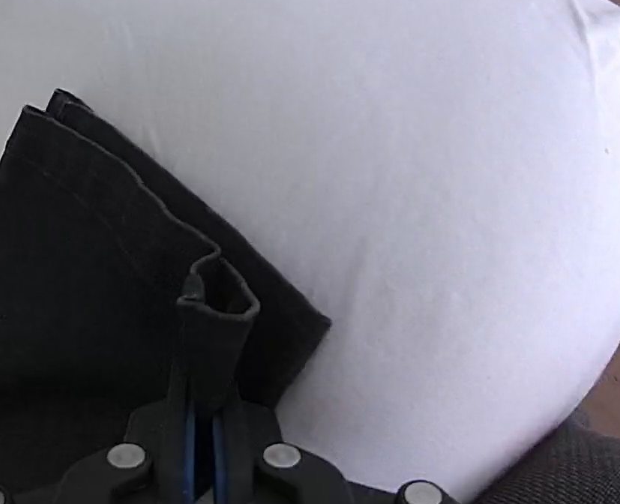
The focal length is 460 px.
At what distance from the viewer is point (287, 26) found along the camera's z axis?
0.544ft

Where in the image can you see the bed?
[347,116]

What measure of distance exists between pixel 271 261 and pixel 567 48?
0.379 feet

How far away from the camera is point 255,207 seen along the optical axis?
0.484 ft

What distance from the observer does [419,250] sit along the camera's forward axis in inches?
4.74

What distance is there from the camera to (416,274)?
0.119 metres

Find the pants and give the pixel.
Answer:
[78,296]

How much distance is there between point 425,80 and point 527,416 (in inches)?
3.89

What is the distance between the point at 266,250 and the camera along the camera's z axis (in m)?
0.141

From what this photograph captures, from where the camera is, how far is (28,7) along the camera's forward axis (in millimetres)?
360

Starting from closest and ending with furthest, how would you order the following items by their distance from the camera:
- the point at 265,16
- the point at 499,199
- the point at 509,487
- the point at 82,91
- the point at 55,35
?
the point at 509,487 → the point at 499,199 → the point at 265,16 → the point at 82,91 → the point at 55,35

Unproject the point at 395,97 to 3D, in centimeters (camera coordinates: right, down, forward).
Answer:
(2.8, -4.7, 13.7)

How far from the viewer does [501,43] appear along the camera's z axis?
0.412 ft

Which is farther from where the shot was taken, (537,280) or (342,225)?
(342,225)

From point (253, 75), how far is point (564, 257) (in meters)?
0.125

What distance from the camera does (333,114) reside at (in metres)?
0.145

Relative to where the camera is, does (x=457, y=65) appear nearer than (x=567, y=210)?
No

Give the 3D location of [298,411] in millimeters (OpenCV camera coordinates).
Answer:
(-2, 43, 121)

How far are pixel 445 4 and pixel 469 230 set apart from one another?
82mm
